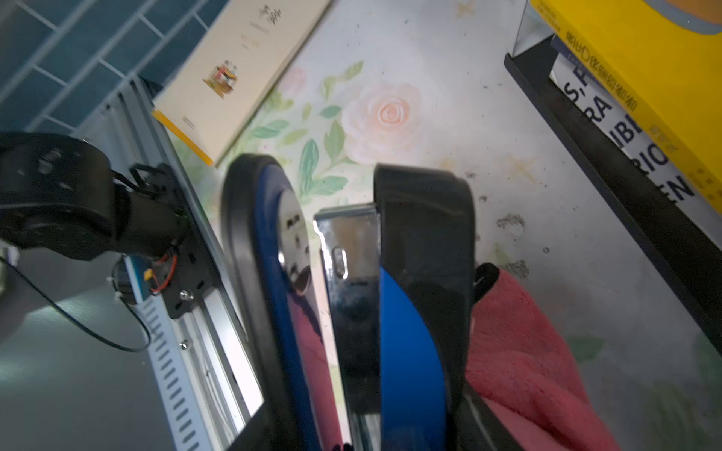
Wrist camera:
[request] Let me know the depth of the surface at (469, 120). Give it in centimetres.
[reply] Close to 24.7 centimetres.
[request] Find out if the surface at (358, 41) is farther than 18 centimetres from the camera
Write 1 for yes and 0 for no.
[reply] 1
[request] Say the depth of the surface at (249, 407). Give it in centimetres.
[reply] The surface at (249, 407) sits about 24.9 centimetres away.
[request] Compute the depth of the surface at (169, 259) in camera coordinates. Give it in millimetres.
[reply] I'd estimate 301 millimetres.
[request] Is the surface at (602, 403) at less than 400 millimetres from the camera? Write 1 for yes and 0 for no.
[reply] 1
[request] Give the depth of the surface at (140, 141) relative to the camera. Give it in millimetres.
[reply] That's 389 millimetres.
